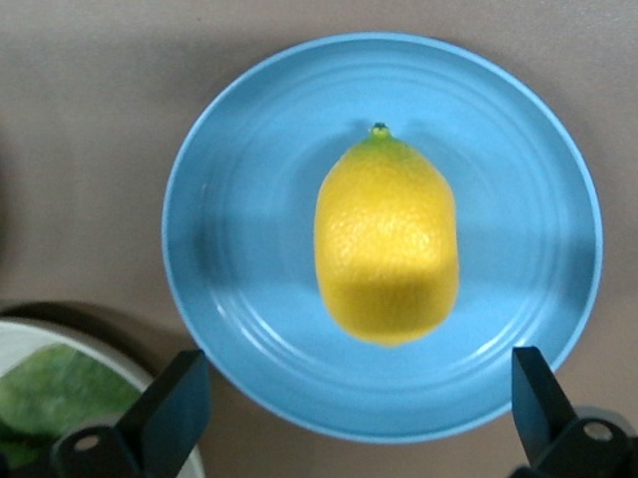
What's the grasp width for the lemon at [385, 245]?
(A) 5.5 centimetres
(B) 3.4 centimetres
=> A
